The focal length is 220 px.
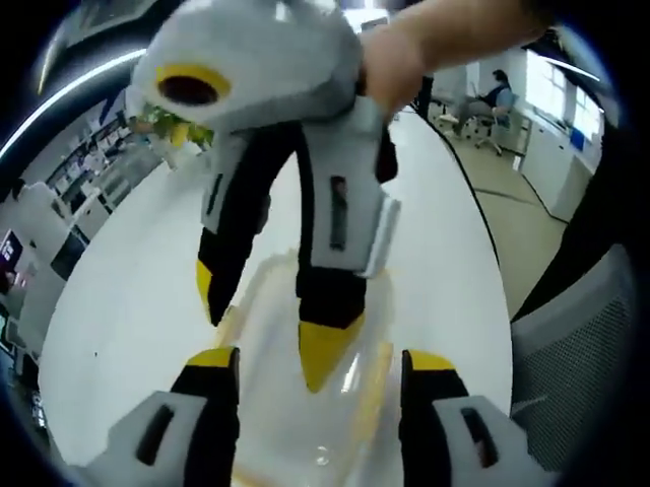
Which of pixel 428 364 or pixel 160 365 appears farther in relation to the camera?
pixel 160 365

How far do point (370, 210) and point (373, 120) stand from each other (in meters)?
0.035

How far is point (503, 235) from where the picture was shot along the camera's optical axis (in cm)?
128.7

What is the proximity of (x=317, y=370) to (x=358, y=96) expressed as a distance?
12.1cm

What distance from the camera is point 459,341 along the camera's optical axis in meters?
0.167

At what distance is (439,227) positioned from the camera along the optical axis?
0.264m

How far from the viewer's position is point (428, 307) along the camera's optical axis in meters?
0.197

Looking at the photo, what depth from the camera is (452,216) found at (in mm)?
274

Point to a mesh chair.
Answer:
(573, 375)

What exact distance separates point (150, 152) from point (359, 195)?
2.827 metres

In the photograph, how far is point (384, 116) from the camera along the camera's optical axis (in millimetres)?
73

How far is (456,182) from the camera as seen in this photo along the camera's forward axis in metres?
0.328

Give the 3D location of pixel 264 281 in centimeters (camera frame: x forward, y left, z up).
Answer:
(23.9, 6.6, -3.4)

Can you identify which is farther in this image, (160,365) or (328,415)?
(160,365)

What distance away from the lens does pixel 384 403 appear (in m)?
0.146

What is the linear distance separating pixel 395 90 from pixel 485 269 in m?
0.242

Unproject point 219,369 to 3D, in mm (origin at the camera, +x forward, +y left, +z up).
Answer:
(71, 42, -48)

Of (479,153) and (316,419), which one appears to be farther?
(479,153)
